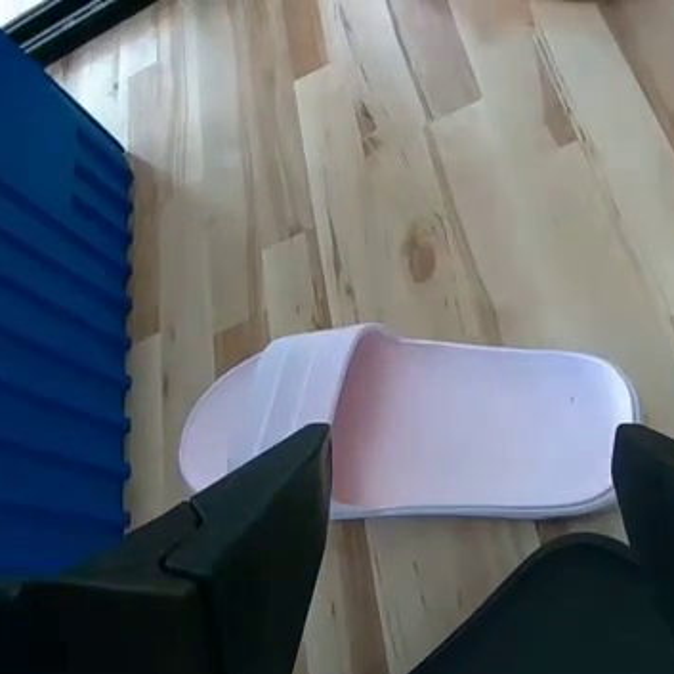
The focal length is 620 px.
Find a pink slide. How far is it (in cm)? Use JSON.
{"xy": [474, 426], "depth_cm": 29.3}
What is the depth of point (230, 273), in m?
0.423
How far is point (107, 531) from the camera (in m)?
0.363
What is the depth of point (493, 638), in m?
0.265
